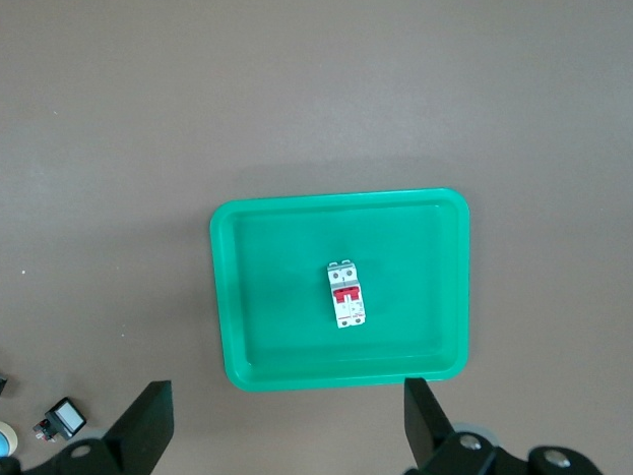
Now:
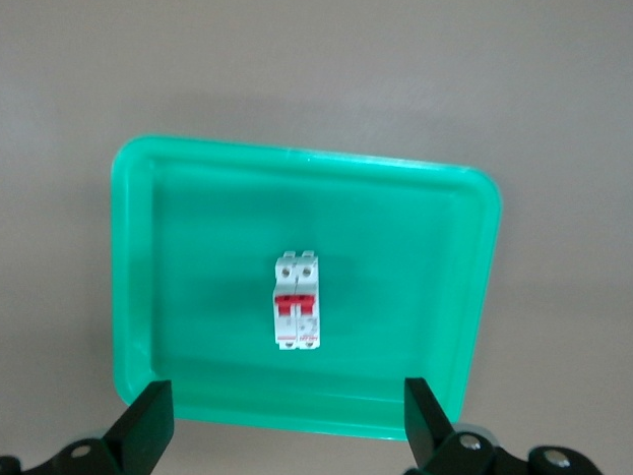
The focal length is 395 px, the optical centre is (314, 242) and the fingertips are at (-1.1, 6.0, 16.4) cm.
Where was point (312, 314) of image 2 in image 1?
[359, 299]
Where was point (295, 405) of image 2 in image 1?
[354, 366]
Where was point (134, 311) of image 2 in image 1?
[233, 320]
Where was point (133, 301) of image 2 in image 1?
[232, 312]
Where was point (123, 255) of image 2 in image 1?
[223, 282]
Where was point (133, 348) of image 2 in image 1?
[236, 346]
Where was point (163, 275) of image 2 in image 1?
[248, 291]
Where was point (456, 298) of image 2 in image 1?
[451, 275]
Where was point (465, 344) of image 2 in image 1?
[462, 306]
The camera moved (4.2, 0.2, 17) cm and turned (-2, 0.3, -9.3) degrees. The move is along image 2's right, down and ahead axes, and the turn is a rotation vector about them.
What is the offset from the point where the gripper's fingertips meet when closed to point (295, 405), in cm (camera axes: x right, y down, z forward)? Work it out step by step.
Same point in image 1: (354, 366)
Lens distortion: small
Corrected for the turn = (354, 366) rotated by (2, -0.3, 9.3) degrees = (332, 356)
Parallax in y = 356 - 405 = -49 px
Pixels from centre = 356 - 242 = 114 px
Depth = (focal length * move down - pixels from centre * move ahead) / parallax = (395 * 0.2 - 114 * 17) / (-49) = (79 - 1938) / (-49) = -1859 / (-49) = 37.9 cm
Right of the camera = (x - centre x) * depth / focal length = (295 - 314) * 37.9 / 395 = -1.8 cm
Down from the camera = (y - centre y) * depth / focal length = (405 - 242) * 37.9 / 395 = 15.6 cm
Offset = (right, down, depth) - fingertips = (-1.8, 15.6, 37.9) - (-1.1, 6.0, 16.4) = (-0.7, 9.6, 21.5) cm
Is that point where the fingertips would close? no
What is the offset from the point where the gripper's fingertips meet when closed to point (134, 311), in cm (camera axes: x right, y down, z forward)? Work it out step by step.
Same point in image 1: (233, 320)
Lens distortion: small
Corrected for the turn = (233, 320) rotated by (2, -0.3, 9.3) degrees = (221, 292)
Parallax in x = 221 - 134 = 87 px
Pixels from centre = 221 - 314 = -93 px
Depth = (focal length * move right - pixels from centre * move ahead) / parallax = (395 * 4.2 - (-93) * 17) / 87 = (1659 - (-1581)) / 87 = 3240 / 87 = 37.2 cm
Right of the camera ~ -17.1 cm
Down from the camera ~ 6.6 cm
Offset = (right, down, depth) - fingertips = (-17.1, 6.6, 37.2) - (-1.1, 6.0, 16.4) = (-16.0, 0.6, 20.8) cm
Is that point where the fingertips would close? no
